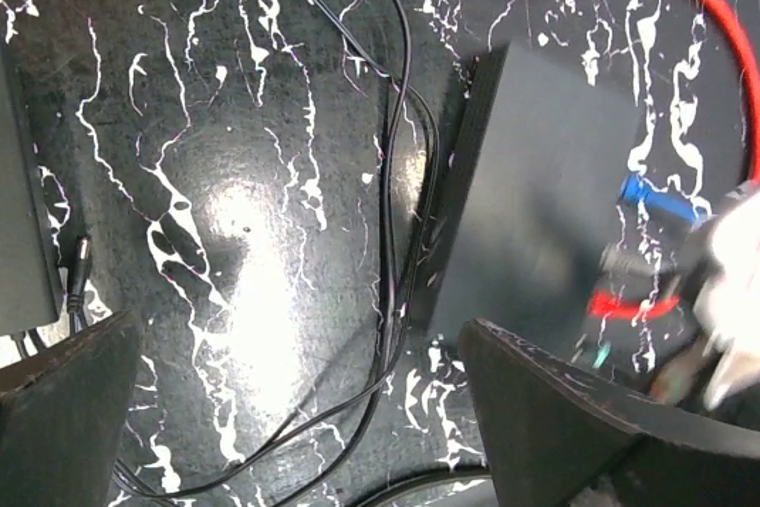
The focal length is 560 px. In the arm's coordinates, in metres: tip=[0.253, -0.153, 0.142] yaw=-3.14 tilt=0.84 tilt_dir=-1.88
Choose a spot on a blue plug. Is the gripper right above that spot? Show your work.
Blue plug: at (637, 189)
Spot straight below the gripper: (220, 276)
Gap right in the image ≈ 0.262 m
Gap up in the image ≈ 0.050 m
Image right, in the arm's axes = (cos(yaw), sin(yaw)) = (cos(-3.14), sin(-3.14)) = (-1.000, -0.002)
Image up, in the arm's axes = (-sin(yaw), cos(yaw)) = (0.002, -1.000)
Move = gap right × image right + gap up × image up = 0.262 × (-1.000, -0.002) + 0.050 × (0.002, -1.000) = (-0.262, -0.051) m
Goal = tip + move = (0.253, -0.153) + (-0.262, -0.051) = (-0.009, -0.204) m
Distance to move = √((-0.262)² + (-0.051)²) = 0.267 m
Lined up (within 0.02 m)? 0.267 ≥ 0.02, so no
